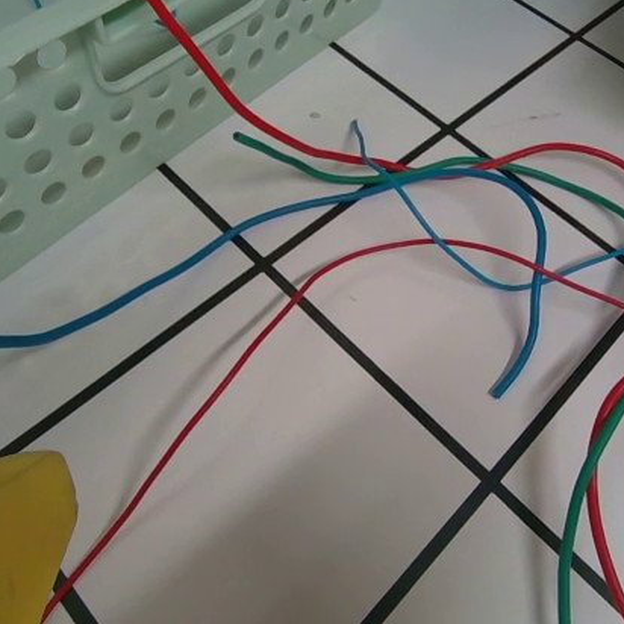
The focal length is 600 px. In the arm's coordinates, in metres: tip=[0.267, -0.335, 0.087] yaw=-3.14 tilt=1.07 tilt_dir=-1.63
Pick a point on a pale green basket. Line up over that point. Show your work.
Pale green basket: pixel (59, 123)
Going straight down, the gripper lands at: (332, 561)
Error right in the image ~ -0.084 m
Error up in the image ~ 0.102 m
Image right, in the arm's axes = (cos(yaw), sin(yaw)) = (cos(-3.14), sin(-3.14)) = (-1.000, -0.002)
Image up, in the arm's axes = (-sin(yaw), cos(yaw)) = (0.002, -1.000)
Move = error right * image right + error up * image up = -0.084 * (-1.000, -0.002) + 0.102 * (0.002, -1.000) = (0.084, -0.102) m
New position = tip + move = (0.267, -0.335) + (0.084, -0.102) = (0.351, -0.437) m
Distance to move = sqrt(0.084**2 + (-0.102)**2) = 0.132 m
Lined up before the move (within 0.02 m)? 0.132 >= 0.02, so no
